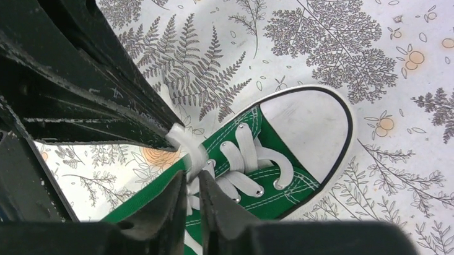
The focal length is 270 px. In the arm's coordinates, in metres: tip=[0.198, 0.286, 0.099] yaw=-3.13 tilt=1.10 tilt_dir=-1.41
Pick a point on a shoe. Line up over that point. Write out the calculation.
Shoe: at (277, 150)
Where the gripper would land: (192, 176)
Error right in the image ~ 0.047 m
Error up in the image ~ 0.021 m
Image right, in the arm's axes = (cos(yaw), sin(yaw)) = (cos(-3.13), sin(-3.13)) = (-1.000, -0.012)
Image up, in the arm's axes = (-sin(yaw), cos(yaw)) = (0.012, -1.000)
Move = error right * image right + error up * image up = 0.047 * (-1.000, -0.012) + 0.021 * (0.012, -1.000) = (-0.047, -0.022) m
Target = tip + move = (0.198, 0.286) + (-0.047, -0.022) = (0.151, 0.264) m
Distance to move = sqrt((-0.047)**2 + (-0.022)**2) = 0.052 m
Lined up already (within 0.02 m)? 0.052 >= 0.02, so no
